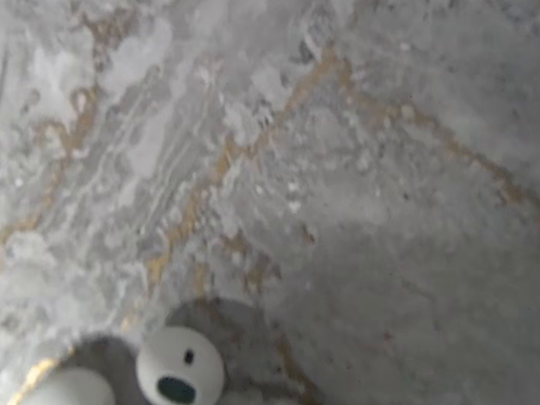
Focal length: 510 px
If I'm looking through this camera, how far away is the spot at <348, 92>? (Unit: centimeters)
10 cm.
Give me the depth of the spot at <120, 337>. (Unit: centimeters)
10 cm.
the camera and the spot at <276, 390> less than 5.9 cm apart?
No.
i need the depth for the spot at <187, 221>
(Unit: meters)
0.10 m.
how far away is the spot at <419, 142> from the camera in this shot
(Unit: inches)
4 in.
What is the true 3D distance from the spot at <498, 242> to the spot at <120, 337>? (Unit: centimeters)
8 cm.
